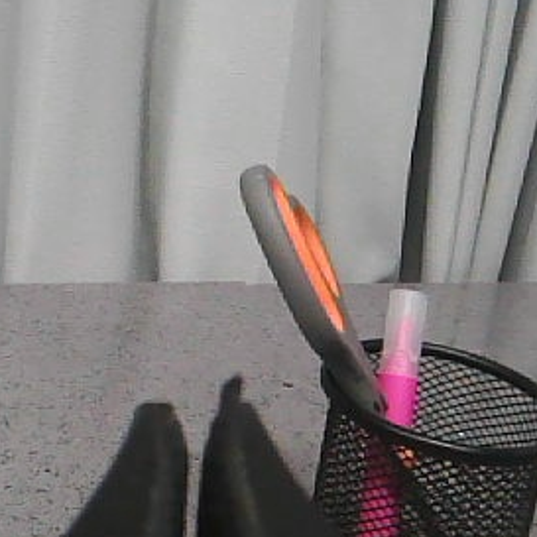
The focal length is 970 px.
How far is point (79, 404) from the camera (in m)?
0.505
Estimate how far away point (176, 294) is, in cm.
68.0
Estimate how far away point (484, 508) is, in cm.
32.7
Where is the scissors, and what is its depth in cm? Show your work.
Position in the image: (292, 244)
Opposite edges: (257, 166), (366, 410)
Size in pixels = √((366 - 257)² + (410 - 166)²) = 267 px
Physical size ≈ 9.4 cm
Distance from the camera = focal length × physical size / size in pixels = 970 × 9.4 / 267 = 34.1 cm
